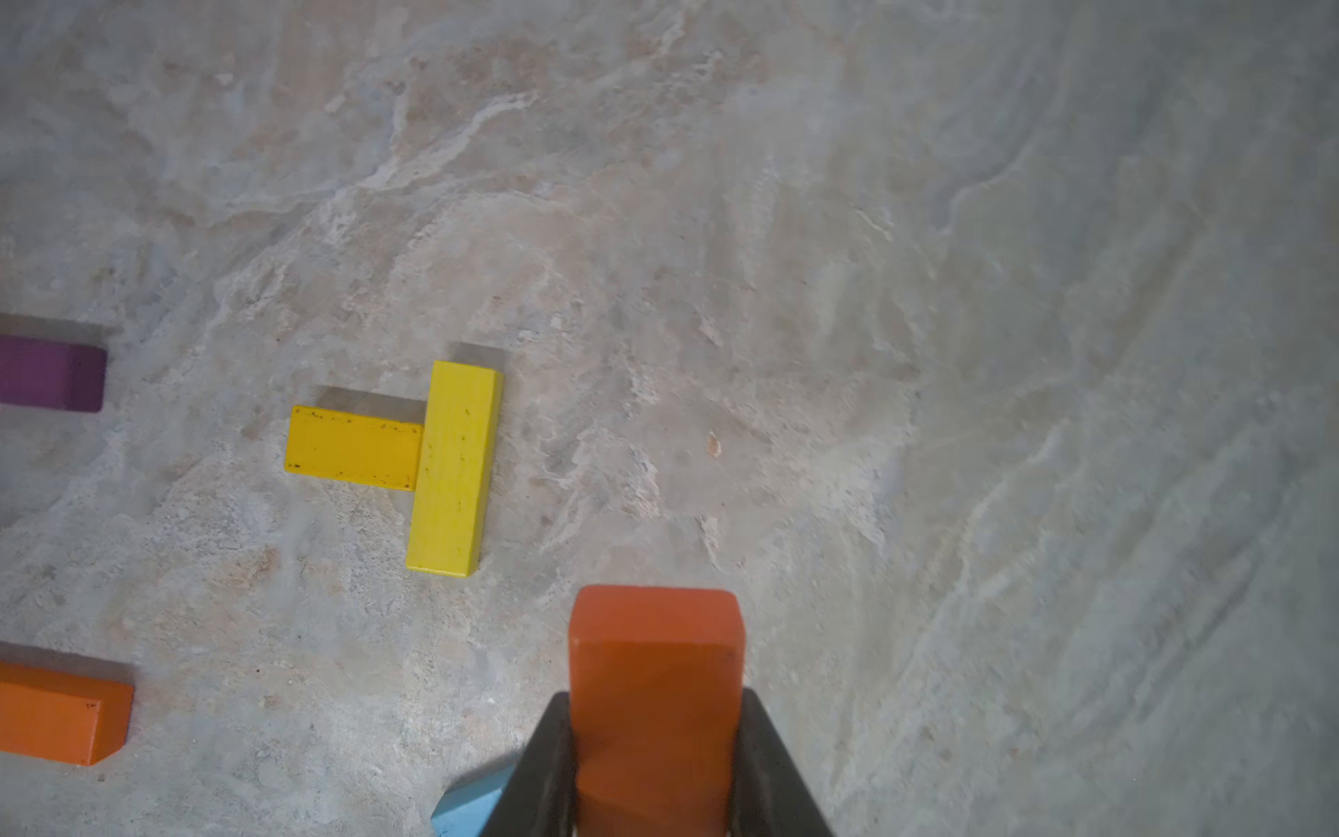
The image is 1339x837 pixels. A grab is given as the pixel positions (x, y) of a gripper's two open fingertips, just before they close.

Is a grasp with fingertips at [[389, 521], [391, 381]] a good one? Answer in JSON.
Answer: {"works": true}

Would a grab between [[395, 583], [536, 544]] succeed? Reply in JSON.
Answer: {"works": false, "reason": "slips"}

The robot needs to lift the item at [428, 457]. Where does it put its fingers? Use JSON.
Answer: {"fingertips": [[397, 395], [399, 589]]}

